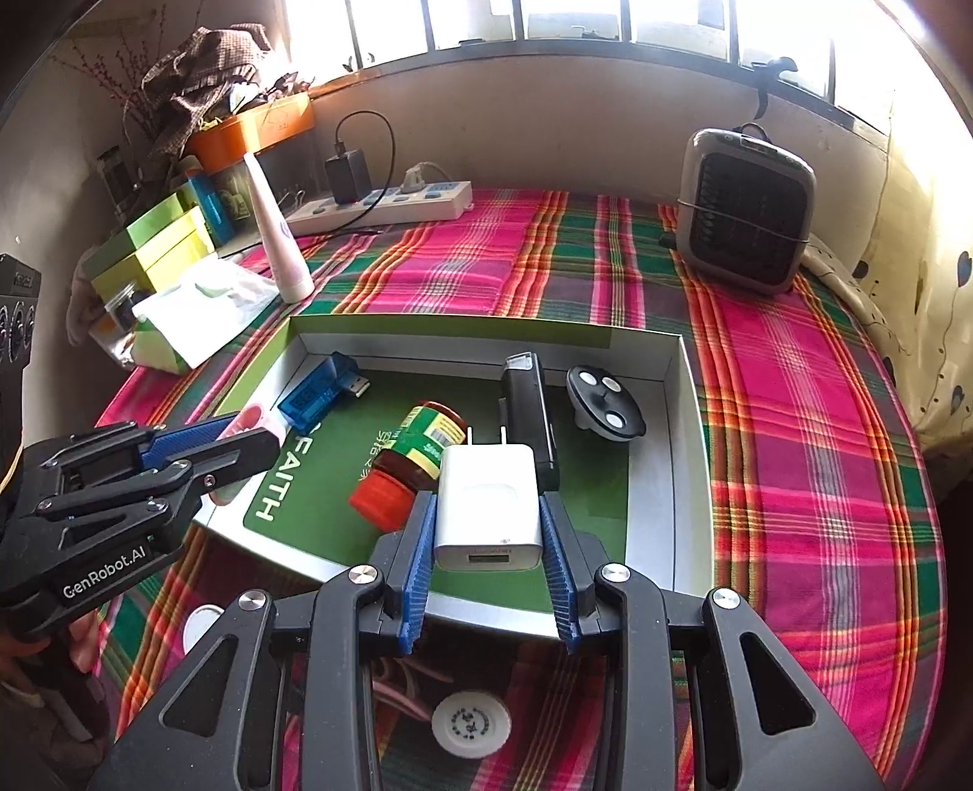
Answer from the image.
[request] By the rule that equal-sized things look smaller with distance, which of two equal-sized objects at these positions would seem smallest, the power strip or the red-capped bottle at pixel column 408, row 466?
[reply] The power strip.
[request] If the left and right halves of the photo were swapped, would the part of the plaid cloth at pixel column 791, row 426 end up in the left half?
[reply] Yes.
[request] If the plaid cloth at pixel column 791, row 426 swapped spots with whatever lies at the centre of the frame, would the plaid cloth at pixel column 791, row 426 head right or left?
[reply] Left.
